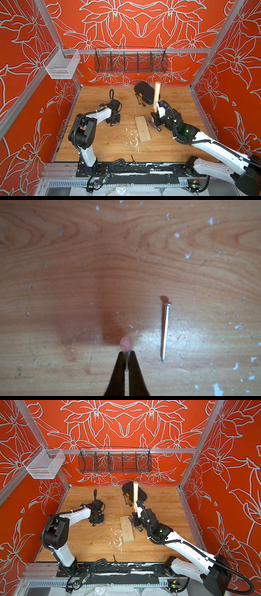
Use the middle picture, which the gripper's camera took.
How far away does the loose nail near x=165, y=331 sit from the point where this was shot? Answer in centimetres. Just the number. 10.6
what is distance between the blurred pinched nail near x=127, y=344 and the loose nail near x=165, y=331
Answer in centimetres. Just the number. 3.8
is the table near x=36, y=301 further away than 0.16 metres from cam No.
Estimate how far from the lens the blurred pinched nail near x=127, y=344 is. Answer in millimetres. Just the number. 104
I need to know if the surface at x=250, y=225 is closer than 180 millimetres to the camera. Yes.
